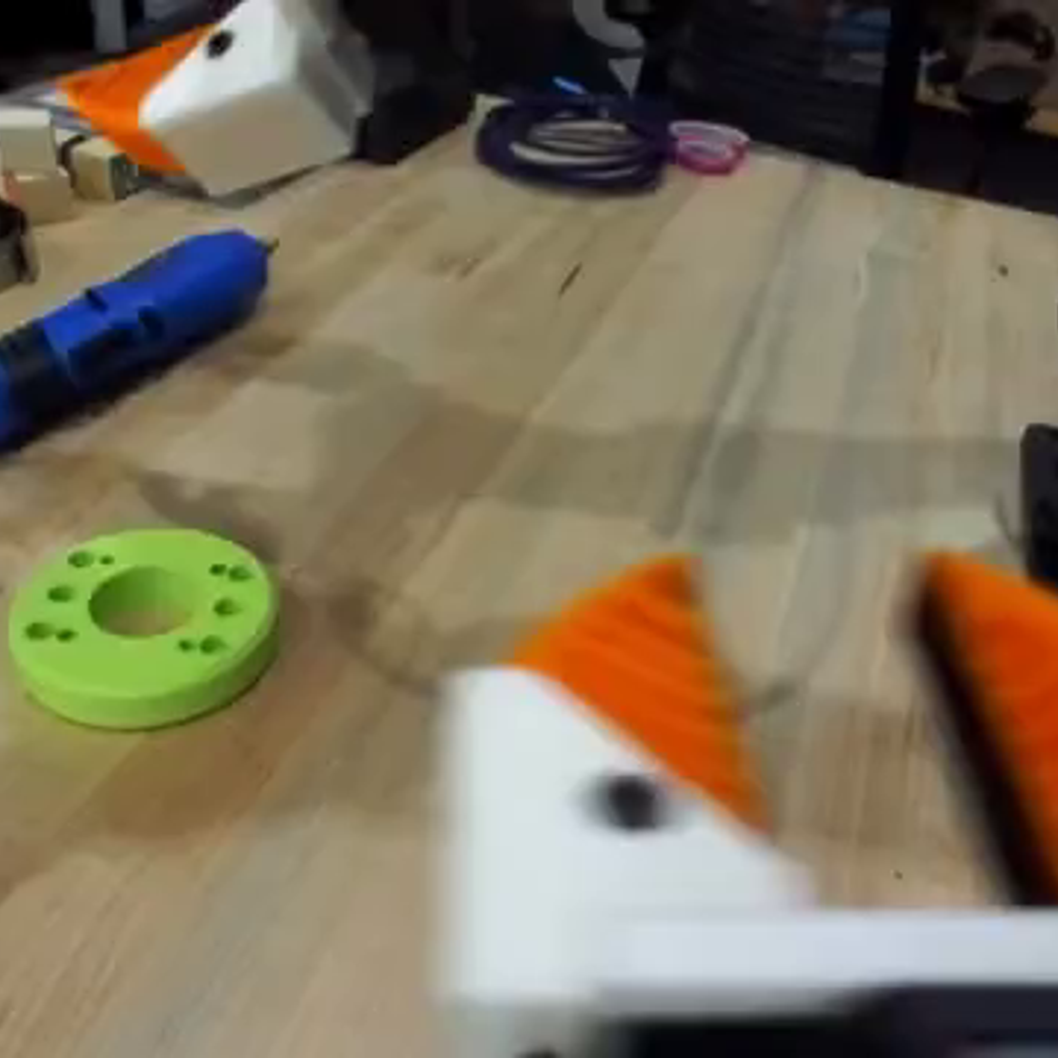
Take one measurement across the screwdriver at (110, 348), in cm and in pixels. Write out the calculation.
True size ~ 4.7 cm
Edge pixels: (80, 292), (130, 385)
Apparent size = sqrt((130 - 80)**2 + (385 - 292)**2) = 106 px
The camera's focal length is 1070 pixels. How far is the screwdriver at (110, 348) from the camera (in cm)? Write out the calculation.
Depth = focal length * true size / apparent size = 1070 * 4.7 / 106 = 47.4 cm
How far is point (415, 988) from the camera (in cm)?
29.3
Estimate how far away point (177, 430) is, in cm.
49.4
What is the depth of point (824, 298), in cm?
69.5
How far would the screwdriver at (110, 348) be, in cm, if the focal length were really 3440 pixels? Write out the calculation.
Depth = focal length * true size / apparent size = 3440 * 4.7 / 106 = 152.5 cm
